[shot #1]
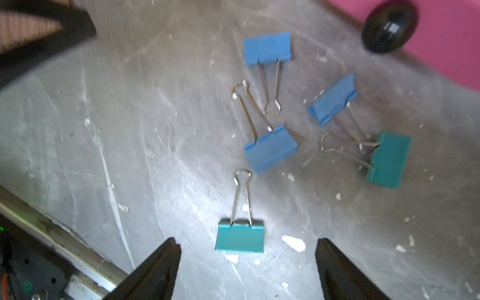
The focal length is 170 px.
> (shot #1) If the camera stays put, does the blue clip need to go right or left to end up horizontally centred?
left
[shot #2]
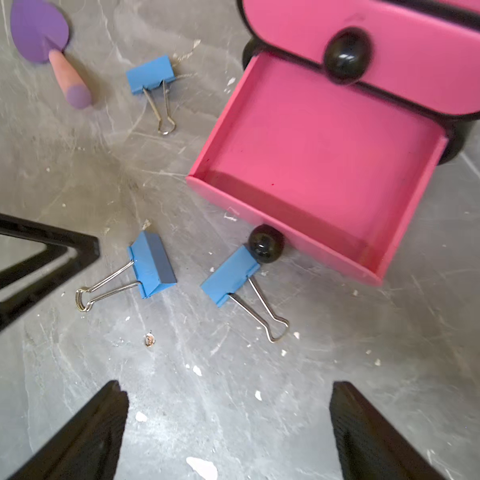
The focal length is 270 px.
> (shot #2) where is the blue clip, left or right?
left
